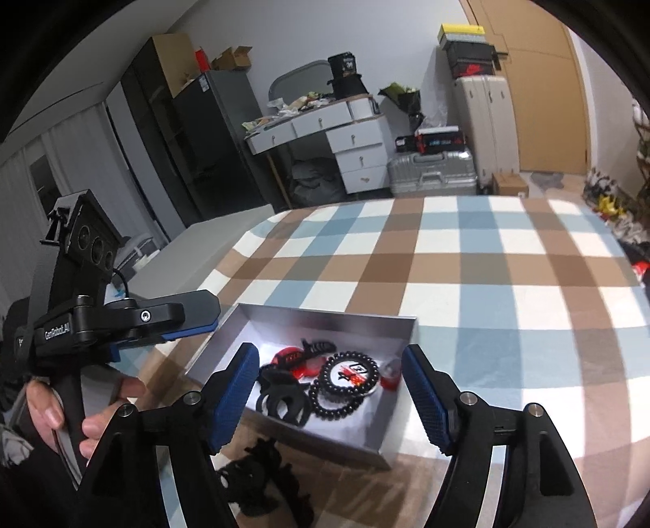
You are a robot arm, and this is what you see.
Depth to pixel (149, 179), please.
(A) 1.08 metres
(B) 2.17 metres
(B) 2.17 metres
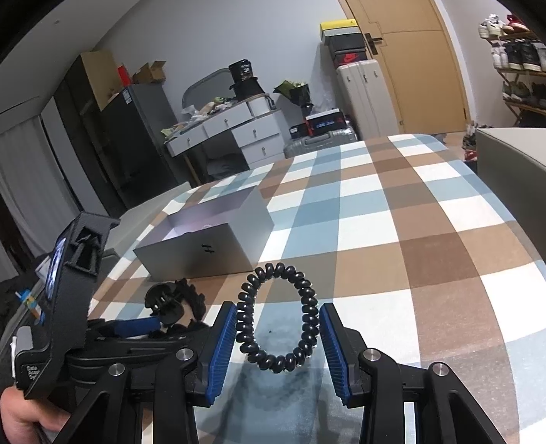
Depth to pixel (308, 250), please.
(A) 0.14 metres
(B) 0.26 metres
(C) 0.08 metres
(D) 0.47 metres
(B) 0.26 metres
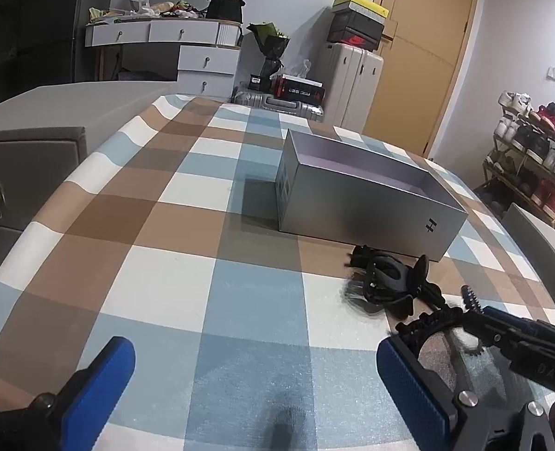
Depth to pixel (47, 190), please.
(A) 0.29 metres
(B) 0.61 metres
(A) 0.29 metres
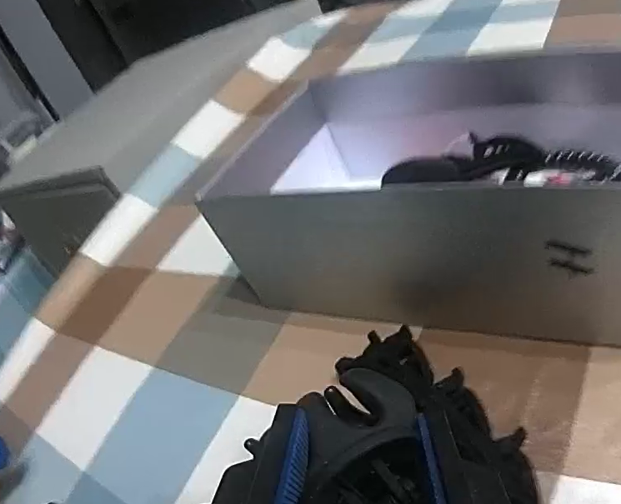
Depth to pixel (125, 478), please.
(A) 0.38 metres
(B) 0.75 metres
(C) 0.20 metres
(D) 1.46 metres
(C) 0.20 metres
